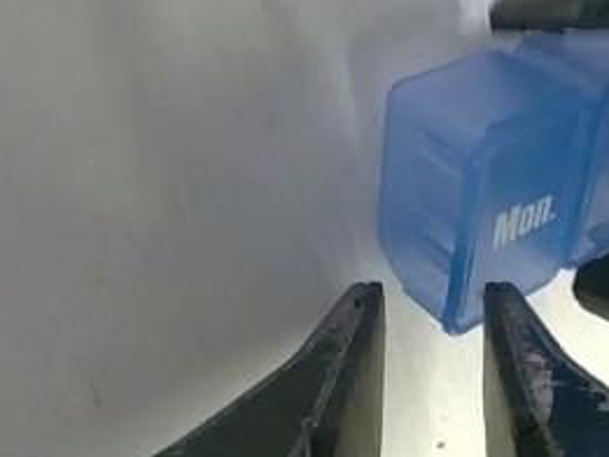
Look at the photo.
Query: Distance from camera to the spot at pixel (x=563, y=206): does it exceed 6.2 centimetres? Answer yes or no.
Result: yes
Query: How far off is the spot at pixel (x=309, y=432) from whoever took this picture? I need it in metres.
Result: Somewhere near 0.088 metres.
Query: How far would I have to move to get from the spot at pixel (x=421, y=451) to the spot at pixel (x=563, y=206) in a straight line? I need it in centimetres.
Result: Straight line: 5.2 centimetres.
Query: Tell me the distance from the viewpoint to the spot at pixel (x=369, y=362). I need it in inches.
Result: 4.7 inches or so.
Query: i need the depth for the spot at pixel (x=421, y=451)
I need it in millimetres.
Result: Roughly 166 millimetres from the viewpoint.
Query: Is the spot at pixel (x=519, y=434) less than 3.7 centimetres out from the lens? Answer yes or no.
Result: no
